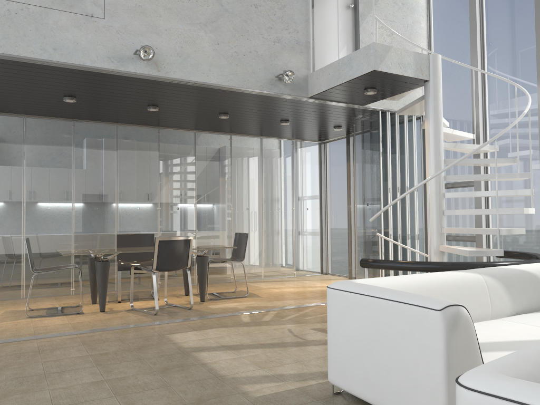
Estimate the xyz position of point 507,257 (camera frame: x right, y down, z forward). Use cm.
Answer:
(292, 67, 576)

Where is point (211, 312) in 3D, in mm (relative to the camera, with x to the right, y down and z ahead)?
(-701, 1328, 5623)

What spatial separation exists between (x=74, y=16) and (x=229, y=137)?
4.05 m

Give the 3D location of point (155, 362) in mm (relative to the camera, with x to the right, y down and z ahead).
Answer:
(-902, 1255, 3679)

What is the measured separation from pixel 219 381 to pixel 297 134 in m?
6.09

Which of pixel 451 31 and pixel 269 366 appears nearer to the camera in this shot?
pixel 269 366

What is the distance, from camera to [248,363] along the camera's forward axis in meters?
3.61

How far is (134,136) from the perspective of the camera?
7712 millimetres

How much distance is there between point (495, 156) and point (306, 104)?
271cm

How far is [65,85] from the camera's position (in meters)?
5.41

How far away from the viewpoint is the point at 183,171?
8094mm

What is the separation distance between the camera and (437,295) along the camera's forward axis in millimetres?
3131

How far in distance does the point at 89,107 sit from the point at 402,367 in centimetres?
561

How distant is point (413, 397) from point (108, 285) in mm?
6097

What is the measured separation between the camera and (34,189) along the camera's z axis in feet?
22.9

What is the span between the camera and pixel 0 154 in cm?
675

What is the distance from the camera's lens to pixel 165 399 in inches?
114

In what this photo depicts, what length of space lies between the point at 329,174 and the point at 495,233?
5120mm

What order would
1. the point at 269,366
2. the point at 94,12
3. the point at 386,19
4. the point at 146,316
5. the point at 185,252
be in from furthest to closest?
the point at 386,19
the point at 185,252
the point at 146,316
the point at 94,12
the point at 269,366

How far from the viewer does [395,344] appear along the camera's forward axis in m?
2.40

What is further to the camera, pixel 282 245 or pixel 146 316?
pixel 282 245

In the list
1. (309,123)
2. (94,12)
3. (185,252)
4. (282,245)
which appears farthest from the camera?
(282,245)

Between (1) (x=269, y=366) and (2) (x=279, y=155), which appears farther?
(2) (x=279, y=155)
